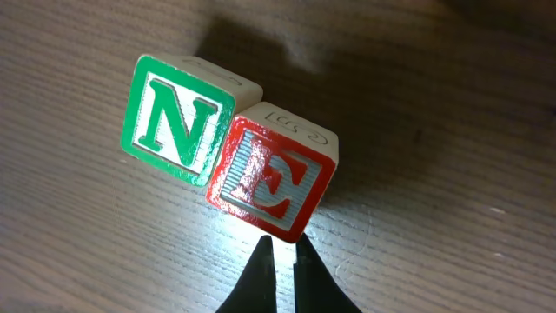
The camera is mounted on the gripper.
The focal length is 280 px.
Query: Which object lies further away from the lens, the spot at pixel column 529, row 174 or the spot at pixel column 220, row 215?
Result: The spot at pixel column 220, row 215.
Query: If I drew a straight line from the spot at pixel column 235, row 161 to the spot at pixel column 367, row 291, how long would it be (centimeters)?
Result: 8.3 cm.
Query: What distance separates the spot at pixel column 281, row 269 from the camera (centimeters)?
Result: 12.2 cm.
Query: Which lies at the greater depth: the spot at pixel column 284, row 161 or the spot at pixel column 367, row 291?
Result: The spot at pixel column 367, row 291.
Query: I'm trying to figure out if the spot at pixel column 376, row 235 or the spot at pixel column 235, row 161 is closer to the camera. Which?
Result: The spot at pixel column 235, row 161.
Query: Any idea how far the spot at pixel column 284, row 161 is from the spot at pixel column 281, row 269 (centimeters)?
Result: 6.7 cm.
